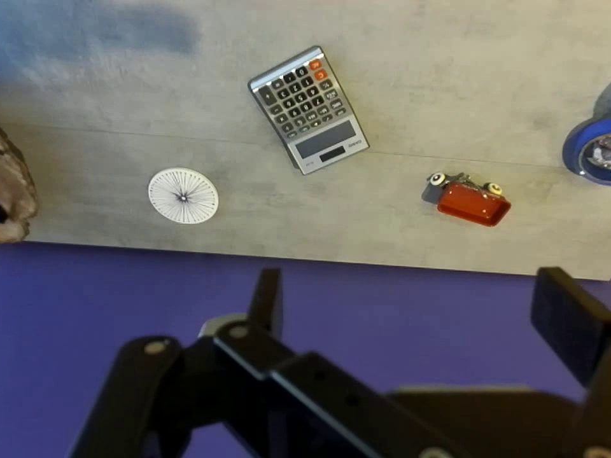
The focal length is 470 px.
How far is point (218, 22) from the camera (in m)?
0.539
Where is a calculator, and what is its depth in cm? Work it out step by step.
Pixel: (299, 94)
Edge pixels: (282, 63), (334, 161)
Apparent size = √((334 - 282)² + (161 - 63)²) = 111 px
Real size ≈ 14.3 cm
Depth = focal length · real size / apparent size = 470 · 14.3 / 111 = 60.5 cm
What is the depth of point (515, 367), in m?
0.723
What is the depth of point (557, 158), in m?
0.654
